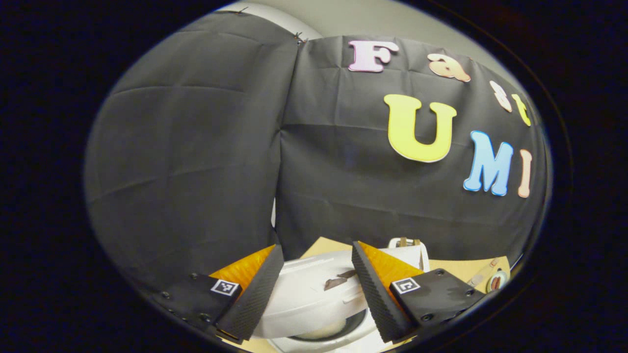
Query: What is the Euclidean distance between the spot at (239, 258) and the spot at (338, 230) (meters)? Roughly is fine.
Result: It comes to 0.63 m.
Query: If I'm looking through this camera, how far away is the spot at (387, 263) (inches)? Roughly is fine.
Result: The camera is 4 in from the spot at (387, 263).
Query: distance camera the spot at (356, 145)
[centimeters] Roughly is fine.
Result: Somewhere near 67 cm.
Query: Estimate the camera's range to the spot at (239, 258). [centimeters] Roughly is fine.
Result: I'd estimate 75 cm.
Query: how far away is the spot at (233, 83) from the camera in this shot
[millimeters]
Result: That's 523 mm.
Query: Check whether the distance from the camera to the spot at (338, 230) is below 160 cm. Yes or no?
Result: Yes.
